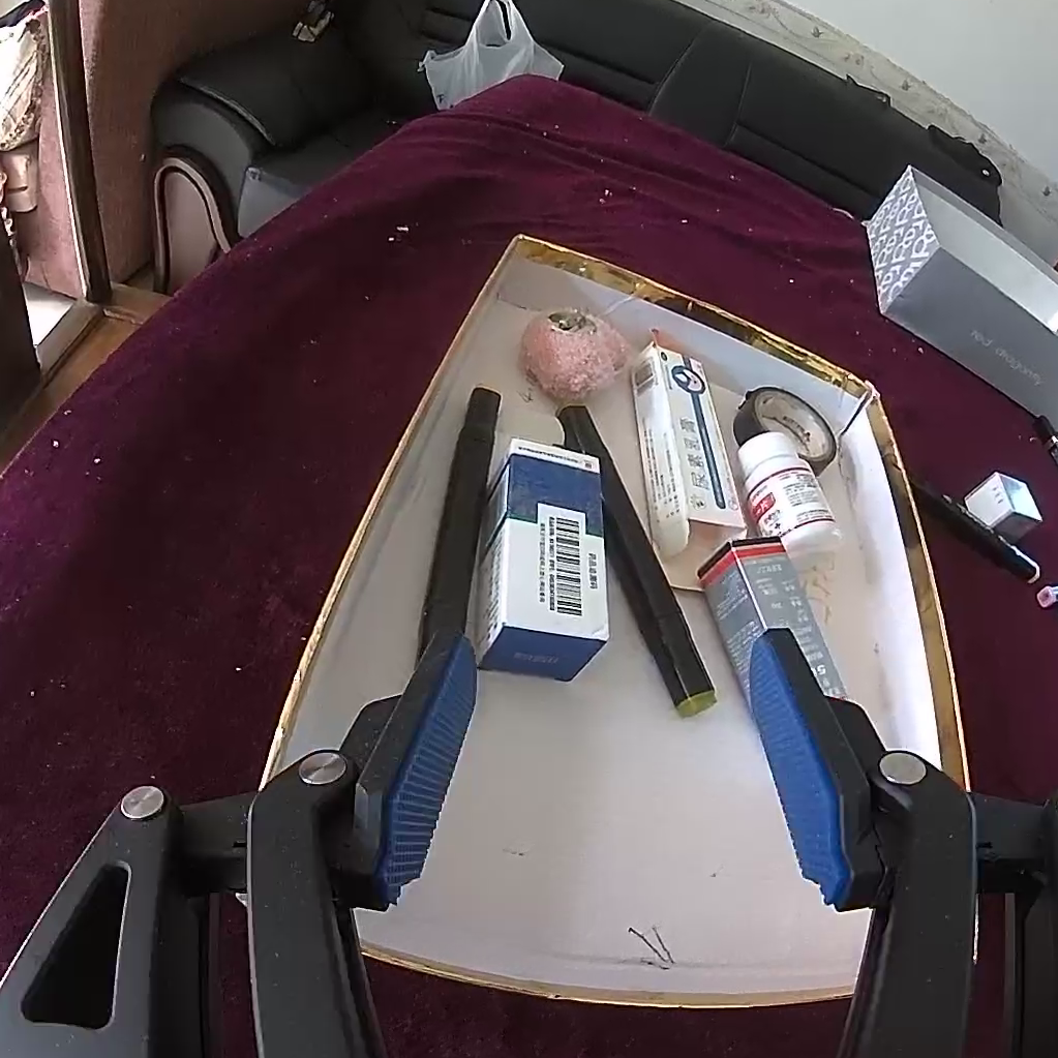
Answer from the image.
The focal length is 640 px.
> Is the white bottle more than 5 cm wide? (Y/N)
N
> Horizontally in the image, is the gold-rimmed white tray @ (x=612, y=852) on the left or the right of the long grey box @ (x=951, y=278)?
left
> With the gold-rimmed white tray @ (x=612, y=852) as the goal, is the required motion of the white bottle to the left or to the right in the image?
left
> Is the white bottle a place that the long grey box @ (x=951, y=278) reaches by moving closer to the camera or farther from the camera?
closer
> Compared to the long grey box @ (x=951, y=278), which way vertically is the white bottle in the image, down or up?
down
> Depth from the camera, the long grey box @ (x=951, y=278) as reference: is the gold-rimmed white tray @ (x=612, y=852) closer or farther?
closer
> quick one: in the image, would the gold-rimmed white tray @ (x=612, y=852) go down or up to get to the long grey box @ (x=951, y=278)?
up
